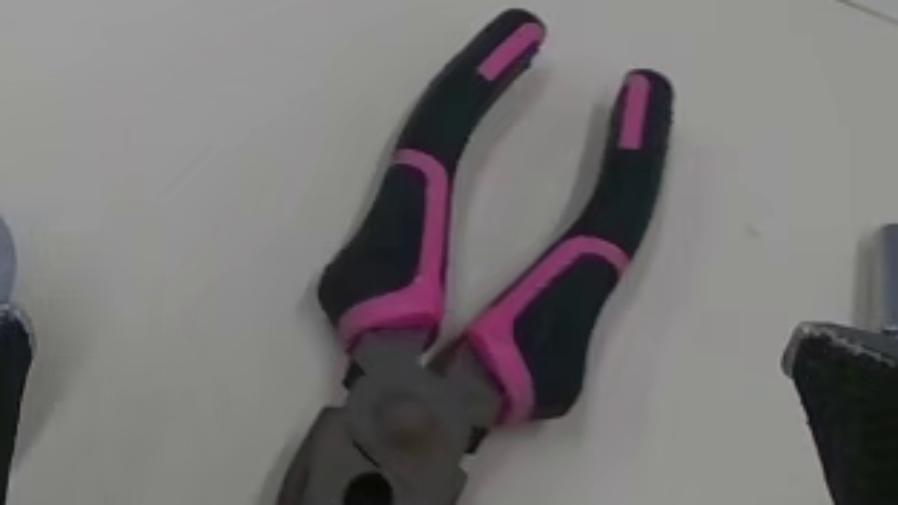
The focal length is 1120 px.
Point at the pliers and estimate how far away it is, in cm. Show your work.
Pixel: (371, 486)
Edge pixels: (323, 306), (557, 415)
Apparent span = √((557 - 323)² + (415 - 306)²) = 258 px
Physical span ≈ 4.4 cm
Distance = focal length · physical span / apparent span = 1120 · 4.4 / 258 = 19.1 cm
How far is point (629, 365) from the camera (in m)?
0.214
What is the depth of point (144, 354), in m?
0.194
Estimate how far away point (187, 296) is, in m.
0.203
